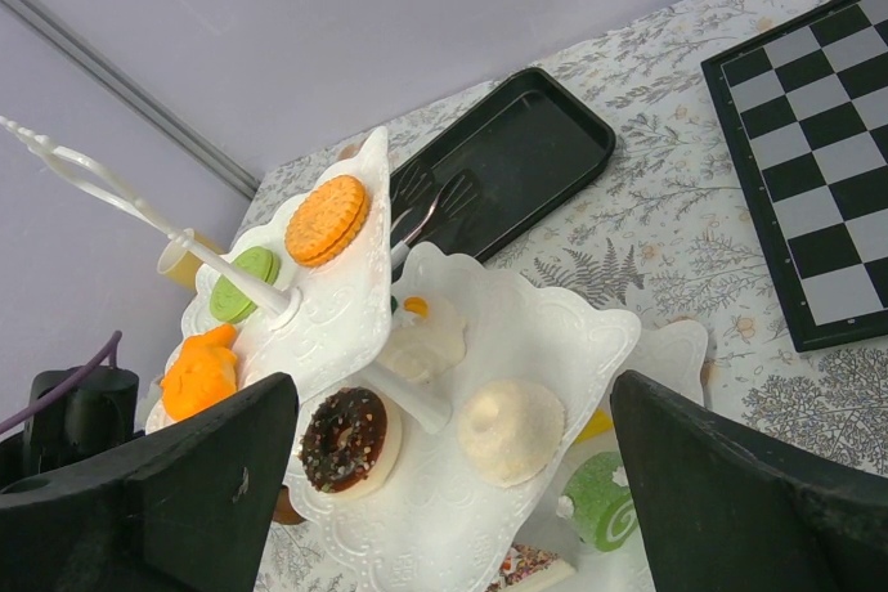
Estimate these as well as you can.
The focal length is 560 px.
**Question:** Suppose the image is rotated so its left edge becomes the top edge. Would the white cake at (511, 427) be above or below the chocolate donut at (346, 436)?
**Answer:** below

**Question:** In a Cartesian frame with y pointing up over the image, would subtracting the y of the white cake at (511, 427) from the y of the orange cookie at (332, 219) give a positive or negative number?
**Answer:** positive

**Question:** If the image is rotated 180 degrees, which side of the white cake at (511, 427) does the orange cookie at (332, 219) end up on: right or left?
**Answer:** right

